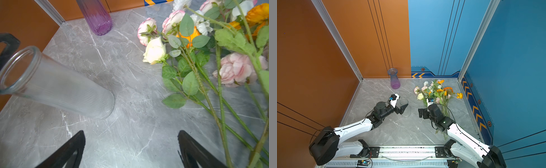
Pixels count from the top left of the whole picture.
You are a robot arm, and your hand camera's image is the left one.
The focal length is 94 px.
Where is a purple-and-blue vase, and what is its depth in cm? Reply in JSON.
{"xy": [97, 17], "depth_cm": 39.1}
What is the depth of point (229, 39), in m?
0.18
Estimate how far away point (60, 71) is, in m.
0.15
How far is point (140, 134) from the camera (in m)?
0.23
